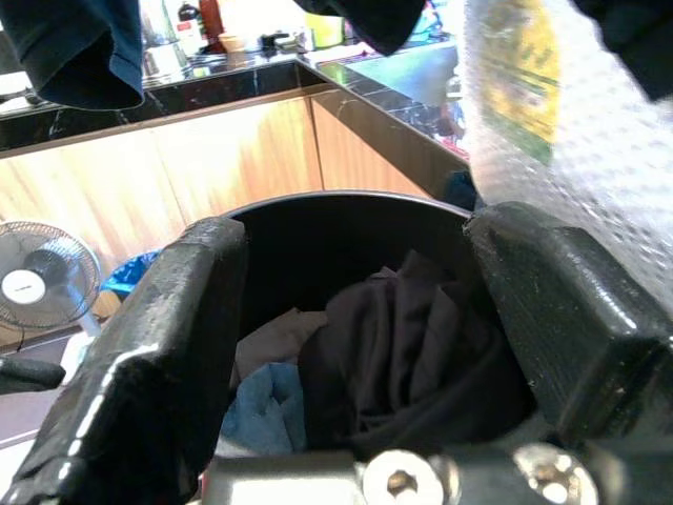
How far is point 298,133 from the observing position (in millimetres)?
1322

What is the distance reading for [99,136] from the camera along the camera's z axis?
1.214m

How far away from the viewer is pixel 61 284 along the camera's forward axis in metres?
1.227

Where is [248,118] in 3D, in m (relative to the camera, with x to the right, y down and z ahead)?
(-0.254, -0.368, 1.278)

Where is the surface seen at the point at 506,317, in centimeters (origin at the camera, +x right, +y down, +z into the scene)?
(3.6, 1.6, 8.8)

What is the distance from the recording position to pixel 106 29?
39.9 centimetres

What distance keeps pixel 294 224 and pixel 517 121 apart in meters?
0.218

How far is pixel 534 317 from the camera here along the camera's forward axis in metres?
0.076

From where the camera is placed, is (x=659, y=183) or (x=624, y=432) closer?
(x=624, y=432)

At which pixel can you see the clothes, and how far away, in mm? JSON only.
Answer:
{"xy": [410, 337], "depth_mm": 273}

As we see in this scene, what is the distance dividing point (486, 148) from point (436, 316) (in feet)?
0.407

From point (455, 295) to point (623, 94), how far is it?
0.500 ft

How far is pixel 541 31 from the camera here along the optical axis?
0.675 ft

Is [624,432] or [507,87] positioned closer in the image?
[624,432]

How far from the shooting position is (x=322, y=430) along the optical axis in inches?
12.41

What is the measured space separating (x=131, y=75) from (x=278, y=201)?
213mm

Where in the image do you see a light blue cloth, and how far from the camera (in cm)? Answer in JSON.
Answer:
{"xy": [264, 404], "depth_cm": 34.6}

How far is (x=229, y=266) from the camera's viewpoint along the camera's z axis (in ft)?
0.254

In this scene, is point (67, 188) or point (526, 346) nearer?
point (526, 346)
